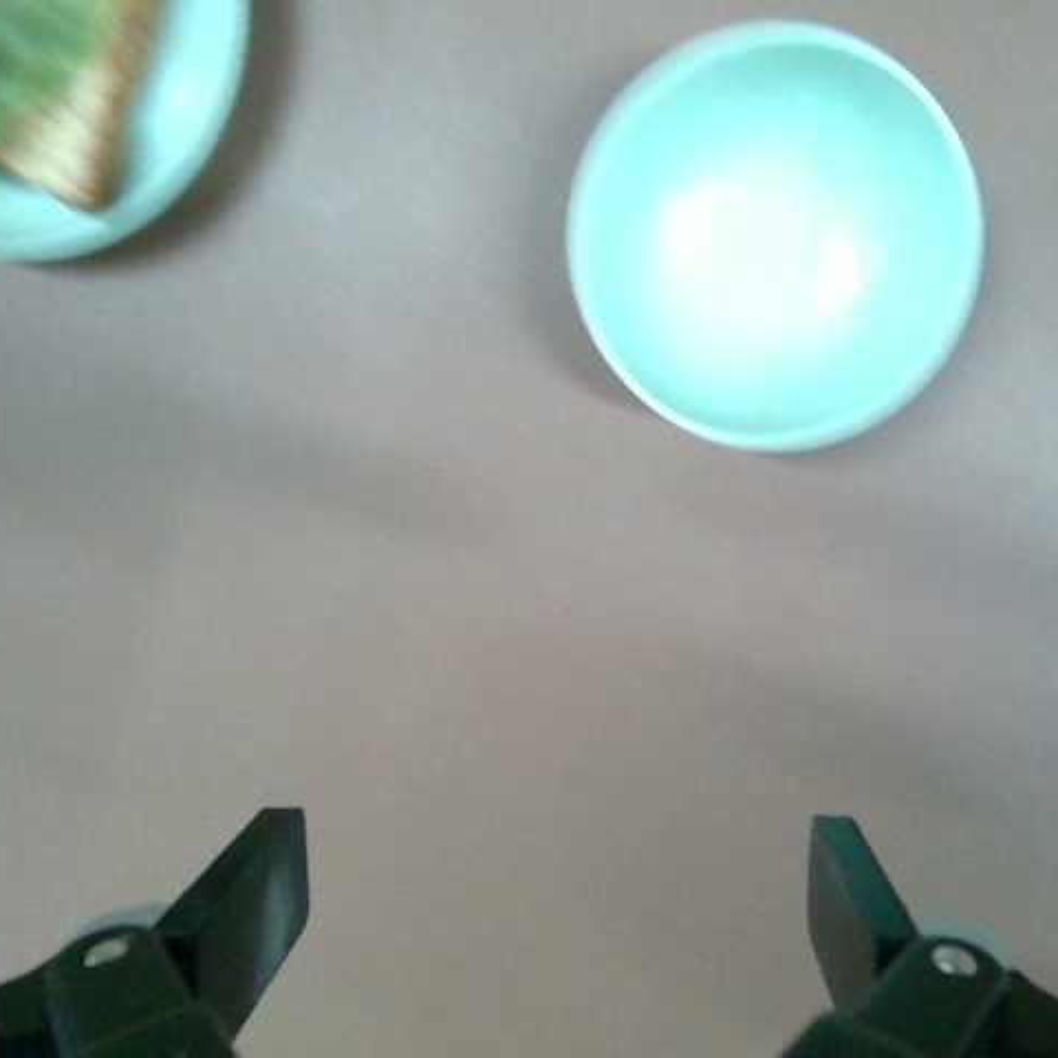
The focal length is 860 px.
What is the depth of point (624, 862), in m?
0.40
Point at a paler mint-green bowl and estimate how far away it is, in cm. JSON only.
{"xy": [774, 234], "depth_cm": 32.7}
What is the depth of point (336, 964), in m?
0.42
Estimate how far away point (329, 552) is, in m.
0.38
